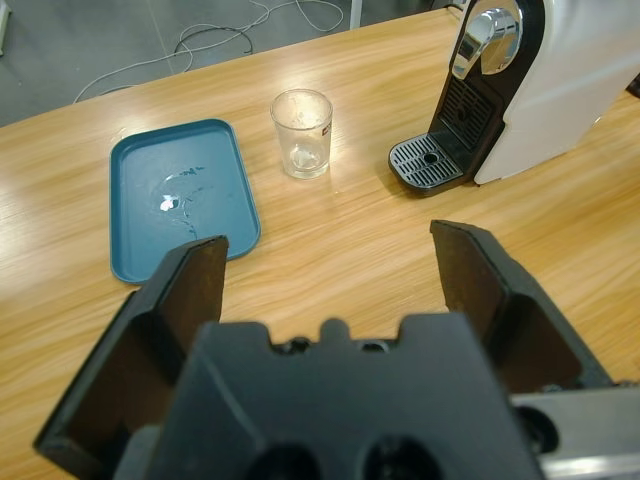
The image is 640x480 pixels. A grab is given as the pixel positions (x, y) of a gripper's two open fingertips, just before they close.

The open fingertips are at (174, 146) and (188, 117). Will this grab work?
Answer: Yes

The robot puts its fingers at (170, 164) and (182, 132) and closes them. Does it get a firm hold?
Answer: No

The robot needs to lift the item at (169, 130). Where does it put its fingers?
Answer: [[95, 198], [133, 190]]

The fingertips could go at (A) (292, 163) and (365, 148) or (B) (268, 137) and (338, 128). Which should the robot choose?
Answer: B

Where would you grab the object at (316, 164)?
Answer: [[267, 135], [338, 131]]

